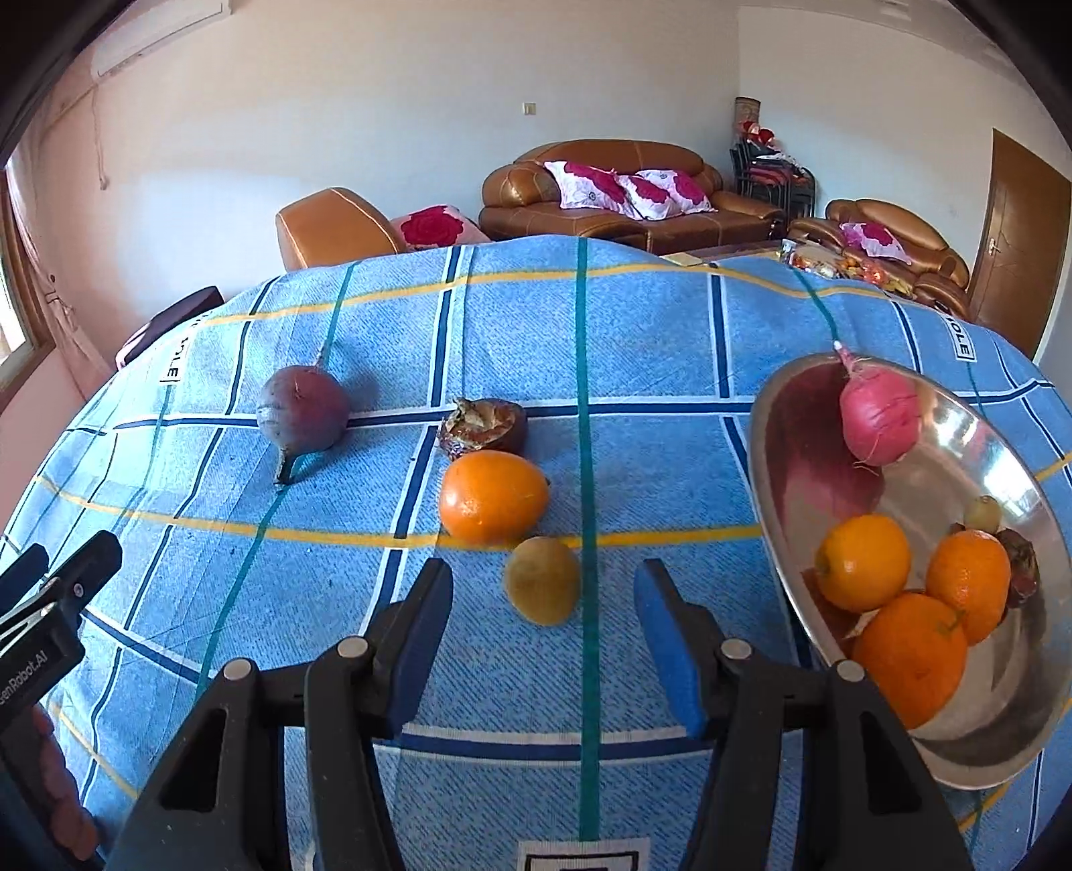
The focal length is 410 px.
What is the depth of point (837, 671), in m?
0.055
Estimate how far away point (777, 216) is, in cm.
241.0
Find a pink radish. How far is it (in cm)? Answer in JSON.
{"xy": [879, 424], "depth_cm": 14.8}
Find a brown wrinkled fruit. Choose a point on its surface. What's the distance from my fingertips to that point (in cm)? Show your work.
Where the fingertips would meet: pixel (543, 575), depth ≈ 12.9 cm
Brown wrinkled fruit: pixel (482, 424), depth ≈ 18.1 cm
Forward = object depth - fingertip depth = 18.1 - 12.9 = 5.2 cm
Right of the fingertips ≈ -2.7 cm
Down from the fingertips ≈ -5.3 cm
Distance = √(forward² + right² + down²) = √(5.2² + (-2.7)² + (-5.3)²) = 7.9 cm
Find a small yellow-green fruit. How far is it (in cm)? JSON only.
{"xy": [542, 593], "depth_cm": 12.8}
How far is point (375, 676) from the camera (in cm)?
6.7
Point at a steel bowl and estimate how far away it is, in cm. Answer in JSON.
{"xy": [796, 415], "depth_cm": 16.9}
